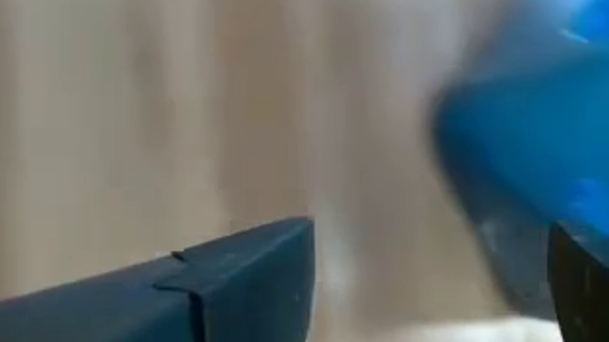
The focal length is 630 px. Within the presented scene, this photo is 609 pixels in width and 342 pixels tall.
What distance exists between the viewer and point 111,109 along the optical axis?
0.545ft

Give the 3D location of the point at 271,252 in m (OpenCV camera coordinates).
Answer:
(-0.004, 0.011, 0.088)

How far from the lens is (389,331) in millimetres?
227

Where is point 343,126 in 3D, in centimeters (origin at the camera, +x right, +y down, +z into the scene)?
(1.4, -1.6, 22.2)

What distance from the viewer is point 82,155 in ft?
0.525

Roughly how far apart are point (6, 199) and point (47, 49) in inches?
1.46

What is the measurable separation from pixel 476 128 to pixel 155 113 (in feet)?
0.475

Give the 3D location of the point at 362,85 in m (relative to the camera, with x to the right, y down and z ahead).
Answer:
(0.022, -0.032, 0.231)

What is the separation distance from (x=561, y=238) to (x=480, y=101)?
0.179 metres

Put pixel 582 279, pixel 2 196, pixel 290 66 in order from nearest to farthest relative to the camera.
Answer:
pixel 582 279
pixel 2 196
pixel 290 66

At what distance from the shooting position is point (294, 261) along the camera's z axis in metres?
0.093

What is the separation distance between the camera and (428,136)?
0.256 m

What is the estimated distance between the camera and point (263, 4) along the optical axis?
0.668 ft

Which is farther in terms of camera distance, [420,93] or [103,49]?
[420,93]

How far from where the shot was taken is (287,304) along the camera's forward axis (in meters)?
0.087

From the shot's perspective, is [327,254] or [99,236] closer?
[99,236]

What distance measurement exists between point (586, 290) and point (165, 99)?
0.410 feet

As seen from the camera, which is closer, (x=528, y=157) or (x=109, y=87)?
(x=109, y=87)

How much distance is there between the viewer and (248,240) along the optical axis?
9.6 cm

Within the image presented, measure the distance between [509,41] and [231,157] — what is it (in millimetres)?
174

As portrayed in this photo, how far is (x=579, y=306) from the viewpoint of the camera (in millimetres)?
89

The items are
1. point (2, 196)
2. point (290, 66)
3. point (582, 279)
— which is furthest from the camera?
point (290, 66)

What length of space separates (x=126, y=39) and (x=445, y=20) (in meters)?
0.155
